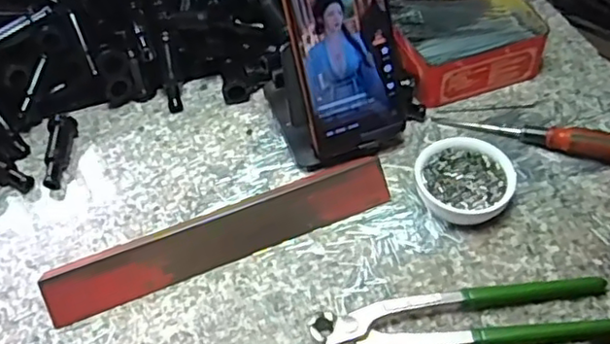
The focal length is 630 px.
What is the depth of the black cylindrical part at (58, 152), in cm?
53.3
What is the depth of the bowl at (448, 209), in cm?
48.2
